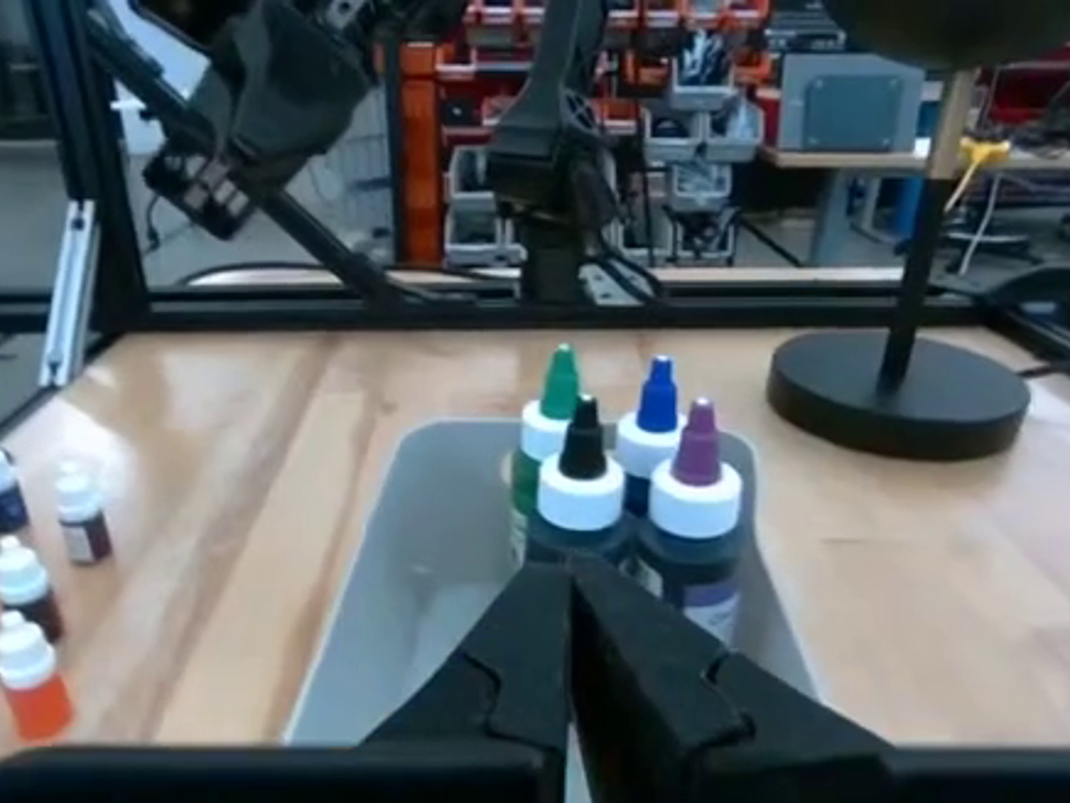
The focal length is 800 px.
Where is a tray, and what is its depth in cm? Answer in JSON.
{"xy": [425, 580], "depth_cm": 34.5}
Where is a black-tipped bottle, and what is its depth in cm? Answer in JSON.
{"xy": [577, 524], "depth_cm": 25.1}
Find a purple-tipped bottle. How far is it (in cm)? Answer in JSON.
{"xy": [693, 531], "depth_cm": 24.4}
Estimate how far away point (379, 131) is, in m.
2.546
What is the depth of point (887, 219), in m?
3.838
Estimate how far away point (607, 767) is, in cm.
8.3
